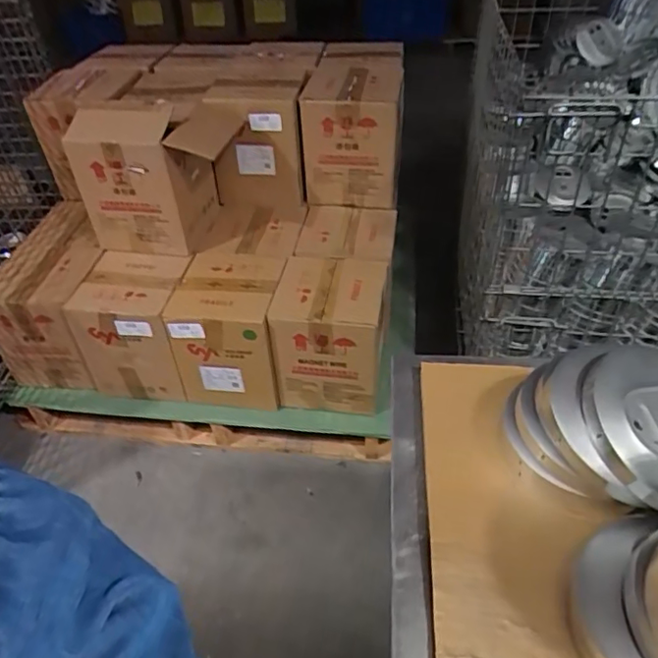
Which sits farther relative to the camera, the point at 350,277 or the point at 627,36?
the point at 627,36

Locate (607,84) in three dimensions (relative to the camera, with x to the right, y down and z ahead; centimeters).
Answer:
(74.2, -65.0, 150.2)

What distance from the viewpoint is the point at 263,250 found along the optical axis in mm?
1278

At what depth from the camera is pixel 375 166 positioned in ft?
4.328

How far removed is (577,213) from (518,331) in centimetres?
33.1

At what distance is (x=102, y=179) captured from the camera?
3.751 feet

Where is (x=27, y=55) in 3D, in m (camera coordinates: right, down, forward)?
(-0.730, -0.664, 1.368)

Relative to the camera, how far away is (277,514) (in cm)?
121.2

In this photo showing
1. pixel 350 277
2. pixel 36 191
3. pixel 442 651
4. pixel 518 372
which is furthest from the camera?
pixel 36 191

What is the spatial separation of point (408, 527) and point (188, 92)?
1.139 m

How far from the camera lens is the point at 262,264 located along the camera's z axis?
124.4cm

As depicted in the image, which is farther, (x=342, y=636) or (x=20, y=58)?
(x=20, y=58)

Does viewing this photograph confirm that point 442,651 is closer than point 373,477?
Yes

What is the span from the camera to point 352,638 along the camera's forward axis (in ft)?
3.409

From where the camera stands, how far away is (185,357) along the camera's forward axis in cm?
120.0

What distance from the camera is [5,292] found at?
1.202 metres

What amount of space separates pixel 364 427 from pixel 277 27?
177.5 centimetres

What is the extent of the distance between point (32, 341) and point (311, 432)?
643 millimetres

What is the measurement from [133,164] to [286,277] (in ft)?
1.242

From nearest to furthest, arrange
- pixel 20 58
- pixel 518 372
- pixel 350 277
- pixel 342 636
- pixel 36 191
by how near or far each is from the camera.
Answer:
pixel 518 372, pixel 342 636, pixel 350 277, pixel 20 58, pixel 36 191

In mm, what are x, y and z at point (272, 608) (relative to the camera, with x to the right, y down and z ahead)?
(-109, 542, 1093)

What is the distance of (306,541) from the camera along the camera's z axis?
3.831ft

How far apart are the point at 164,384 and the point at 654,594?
107.6 centimetres
